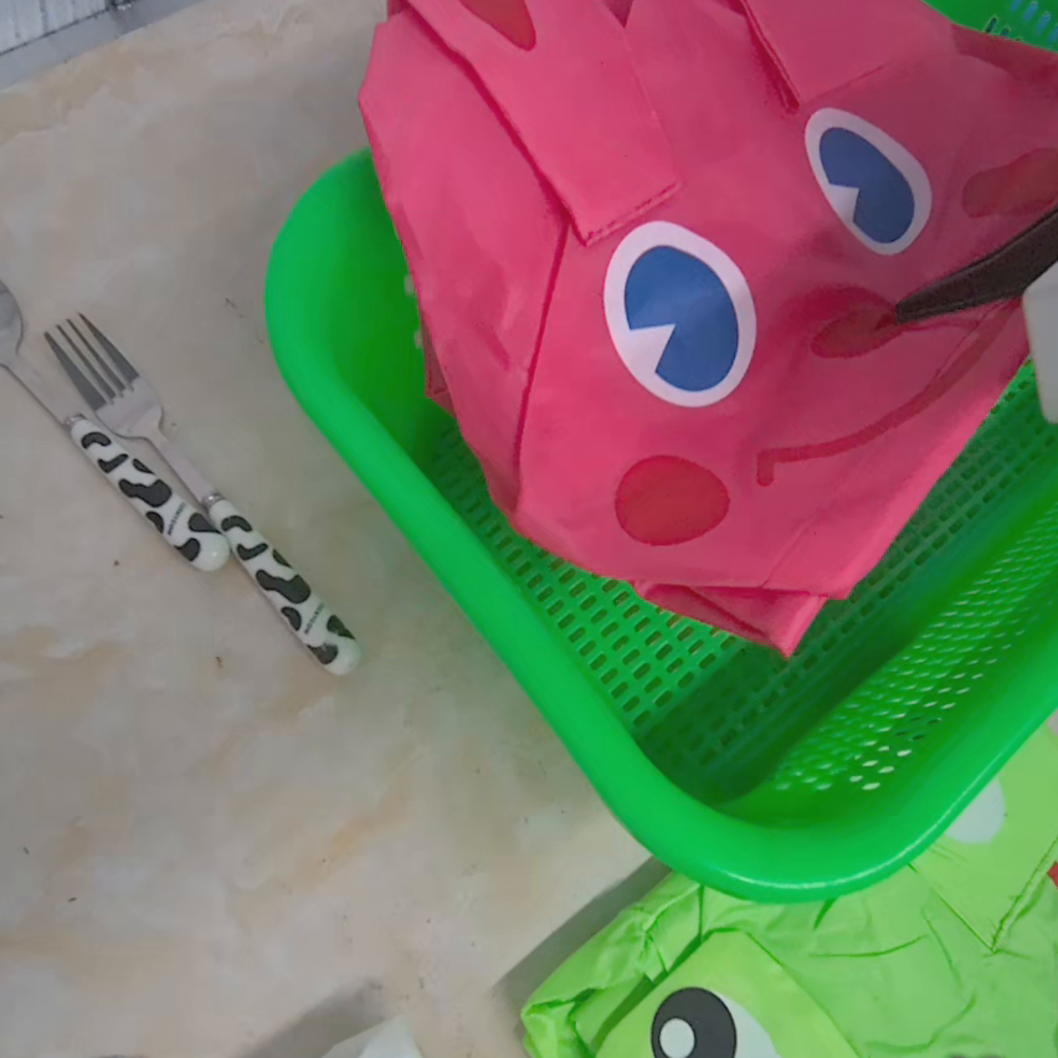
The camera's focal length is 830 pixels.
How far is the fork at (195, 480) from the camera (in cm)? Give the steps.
True size ~ 18.5 cm
Opposite edges: (56, 327), (359, 659)
Apparent size = sqrt((359 - 56)**2 + (659 - 327)**2) = 449 px
Distance from the camera = focal length * true size / apparent size = 830 * 18.5 / 449 = 34.2 cm
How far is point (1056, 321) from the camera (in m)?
0.17
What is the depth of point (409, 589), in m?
0.33
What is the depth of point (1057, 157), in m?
0.27
